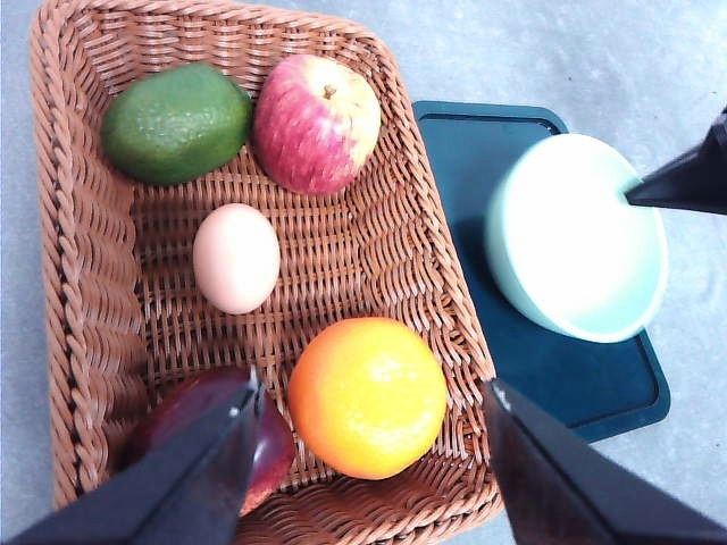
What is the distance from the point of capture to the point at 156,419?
8.35 inches

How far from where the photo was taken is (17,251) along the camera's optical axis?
267 mm

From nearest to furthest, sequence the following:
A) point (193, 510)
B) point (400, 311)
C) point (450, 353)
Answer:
point (193, 510) → point (450, 353) → point (400, 311)

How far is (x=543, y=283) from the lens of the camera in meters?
0.38

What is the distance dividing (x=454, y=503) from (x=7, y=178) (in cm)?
28.5

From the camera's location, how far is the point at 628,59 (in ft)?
1.85

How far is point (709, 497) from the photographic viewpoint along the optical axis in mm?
379

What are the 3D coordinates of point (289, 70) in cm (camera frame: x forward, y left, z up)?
(27.9, 4.8, 10.8)

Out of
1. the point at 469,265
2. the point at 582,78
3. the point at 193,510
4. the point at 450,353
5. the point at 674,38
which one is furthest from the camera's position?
the point at 674,38

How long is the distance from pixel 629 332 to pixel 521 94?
0.25m

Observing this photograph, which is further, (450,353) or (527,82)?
(527,82)

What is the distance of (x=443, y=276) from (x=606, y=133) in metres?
0.31

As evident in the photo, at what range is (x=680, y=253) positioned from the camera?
474mm

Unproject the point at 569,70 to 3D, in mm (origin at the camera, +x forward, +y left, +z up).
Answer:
(514, -190, 199)

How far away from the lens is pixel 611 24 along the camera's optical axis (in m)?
0.58

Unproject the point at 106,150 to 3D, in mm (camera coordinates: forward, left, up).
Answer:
(264, 138, 62)

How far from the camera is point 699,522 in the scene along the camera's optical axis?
7.2cm

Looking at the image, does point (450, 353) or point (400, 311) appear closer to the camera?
point (450, 353)

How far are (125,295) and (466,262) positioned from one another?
0.733 ft

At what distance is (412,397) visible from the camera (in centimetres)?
24.2

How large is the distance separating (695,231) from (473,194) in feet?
0.81

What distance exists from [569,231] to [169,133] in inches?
11.74
